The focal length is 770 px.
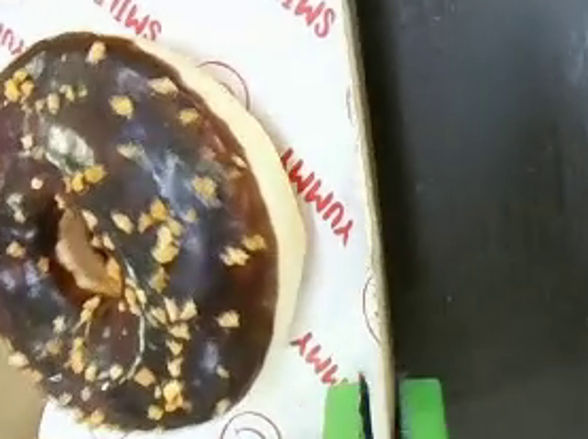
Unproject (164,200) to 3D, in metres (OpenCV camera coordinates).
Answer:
(-0.026, -0.004, 0.153)

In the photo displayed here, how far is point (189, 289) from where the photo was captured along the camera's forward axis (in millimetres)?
156

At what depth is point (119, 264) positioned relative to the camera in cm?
16.3

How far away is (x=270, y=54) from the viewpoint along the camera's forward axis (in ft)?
0.548

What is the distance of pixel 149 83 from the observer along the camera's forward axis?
0.151m

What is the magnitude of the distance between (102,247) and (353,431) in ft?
0.218

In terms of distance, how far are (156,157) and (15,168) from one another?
3.8cm

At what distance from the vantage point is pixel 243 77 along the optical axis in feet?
0.556

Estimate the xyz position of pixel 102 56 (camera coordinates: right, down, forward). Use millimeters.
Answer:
(-40, -34, 155)

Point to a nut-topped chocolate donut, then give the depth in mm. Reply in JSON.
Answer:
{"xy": [124, 232], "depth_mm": 156}

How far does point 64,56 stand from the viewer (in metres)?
0.159

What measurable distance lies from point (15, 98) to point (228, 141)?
5.2cm

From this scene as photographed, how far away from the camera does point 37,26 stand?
187 millimetres

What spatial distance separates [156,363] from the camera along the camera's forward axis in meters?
0.164
